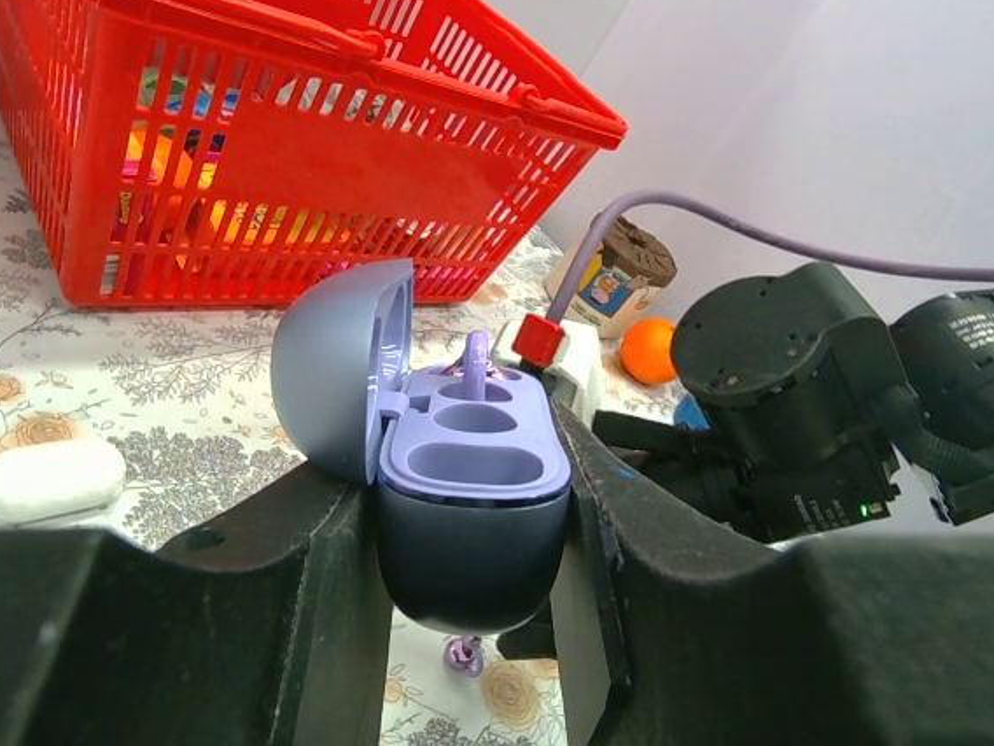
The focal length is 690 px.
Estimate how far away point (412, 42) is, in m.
0.77
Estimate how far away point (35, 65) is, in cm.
44.0
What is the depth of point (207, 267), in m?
0.48
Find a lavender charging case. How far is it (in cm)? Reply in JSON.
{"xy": [455, 449], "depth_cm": 9.9}
